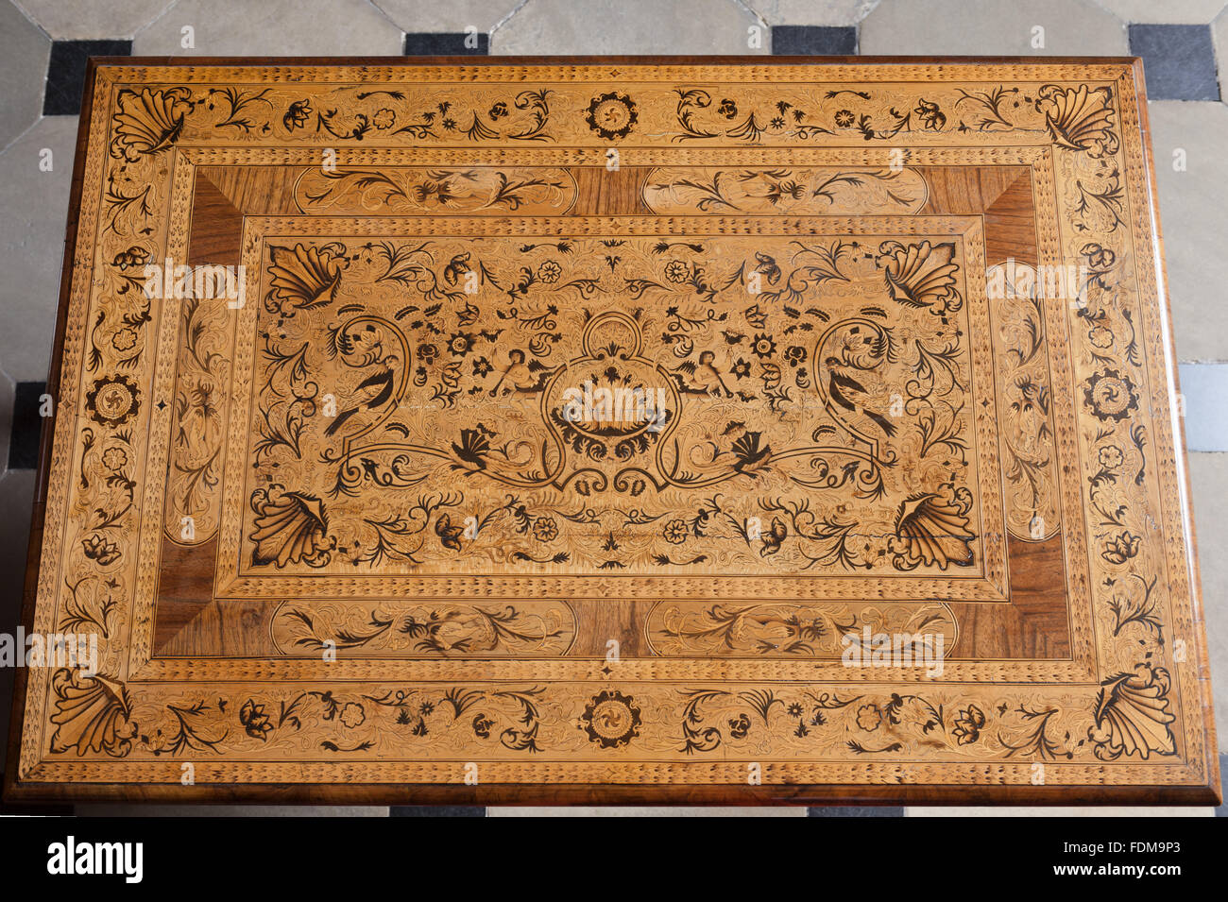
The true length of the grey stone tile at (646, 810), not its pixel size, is 42.0 centimetres.
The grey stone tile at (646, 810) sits 115.8 centimetres from the camera.
